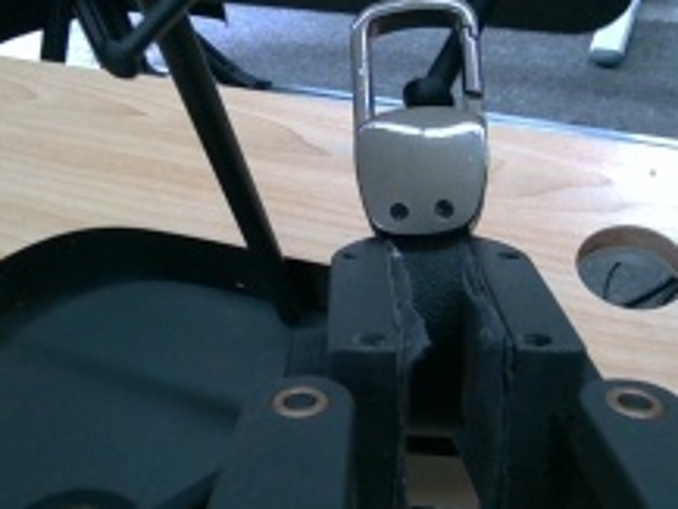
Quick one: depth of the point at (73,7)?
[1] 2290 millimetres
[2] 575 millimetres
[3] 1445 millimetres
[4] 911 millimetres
3
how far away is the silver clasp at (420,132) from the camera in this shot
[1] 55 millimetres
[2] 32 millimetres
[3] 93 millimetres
3
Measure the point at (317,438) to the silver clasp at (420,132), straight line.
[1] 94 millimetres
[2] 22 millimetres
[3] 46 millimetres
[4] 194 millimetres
3
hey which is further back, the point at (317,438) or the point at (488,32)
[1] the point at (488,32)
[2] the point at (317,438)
1
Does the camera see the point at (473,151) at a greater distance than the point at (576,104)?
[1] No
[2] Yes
1
